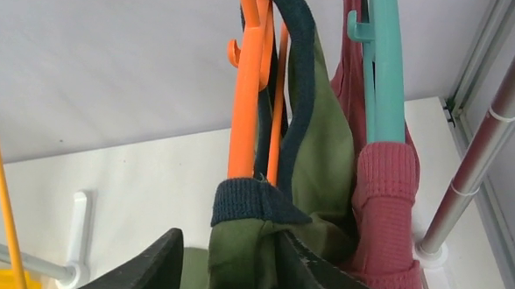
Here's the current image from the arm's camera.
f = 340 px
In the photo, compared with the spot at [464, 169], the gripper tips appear lower.
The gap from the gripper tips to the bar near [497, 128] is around 207 millimetres.
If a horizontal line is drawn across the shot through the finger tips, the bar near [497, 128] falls above it.
